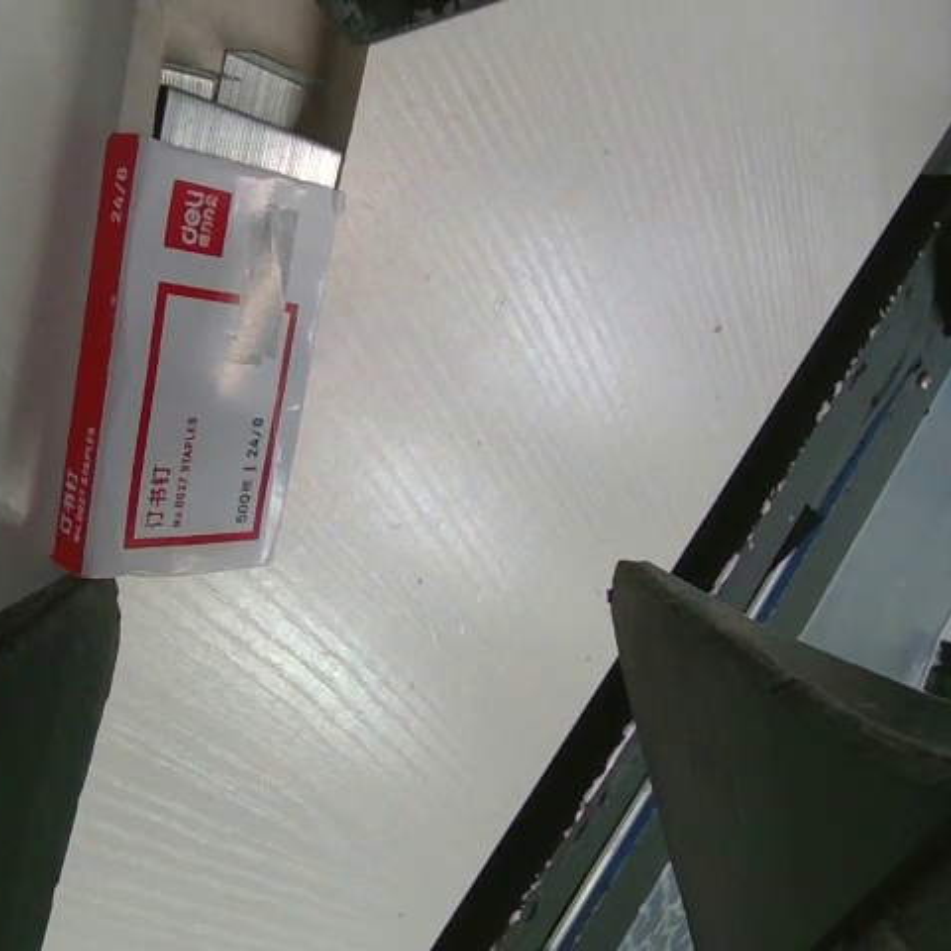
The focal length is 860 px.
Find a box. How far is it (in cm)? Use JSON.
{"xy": [211, 242], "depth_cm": 13.3}
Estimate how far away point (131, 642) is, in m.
0.16
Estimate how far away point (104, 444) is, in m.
0.13
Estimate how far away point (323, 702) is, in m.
0.20
